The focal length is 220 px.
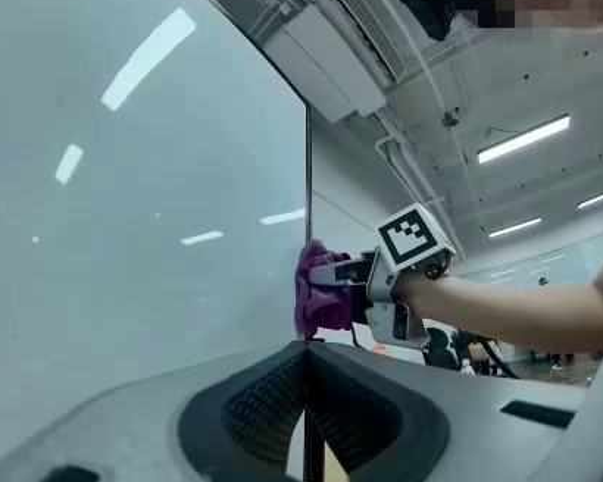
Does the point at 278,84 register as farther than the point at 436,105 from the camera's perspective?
No

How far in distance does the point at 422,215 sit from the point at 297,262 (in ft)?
0.66

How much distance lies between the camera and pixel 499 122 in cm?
226.6

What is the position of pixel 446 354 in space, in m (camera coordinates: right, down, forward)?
(0.999, 0.801, 1.298)

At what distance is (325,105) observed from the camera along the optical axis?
165.1 cm

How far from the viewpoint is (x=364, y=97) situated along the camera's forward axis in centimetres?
157.9

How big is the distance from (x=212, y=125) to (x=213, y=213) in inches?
5.05

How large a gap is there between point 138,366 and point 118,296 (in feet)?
0.20

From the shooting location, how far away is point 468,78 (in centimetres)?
183.3

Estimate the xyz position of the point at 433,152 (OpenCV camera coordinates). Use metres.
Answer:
(2.079, -1.394, 3.062)

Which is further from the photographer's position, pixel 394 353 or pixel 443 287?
pixel 394 353

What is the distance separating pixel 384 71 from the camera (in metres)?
1.40

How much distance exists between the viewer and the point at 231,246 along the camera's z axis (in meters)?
0.26

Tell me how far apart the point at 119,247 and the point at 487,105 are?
364.5cm

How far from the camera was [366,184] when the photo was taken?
8.116 ft

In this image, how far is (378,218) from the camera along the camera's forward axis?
2.47 metres

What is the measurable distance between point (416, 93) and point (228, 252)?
9.668 ft

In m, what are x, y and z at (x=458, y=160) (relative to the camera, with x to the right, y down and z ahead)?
(2.617, -1.322, 3.135)

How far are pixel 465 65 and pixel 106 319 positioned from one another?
3180 millimetres

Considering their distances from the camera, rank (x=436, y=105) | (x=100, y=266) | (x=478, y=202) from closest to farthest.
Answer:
(x=100, y=266) → (x=436, y=105) → (x=478, y=202)

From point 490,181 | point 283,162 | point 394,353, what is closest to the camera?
point 283,162

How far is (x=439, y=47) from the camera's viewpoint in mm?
1475

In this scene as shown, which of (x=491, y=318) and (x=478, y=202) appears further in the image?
(x=478, y=202)
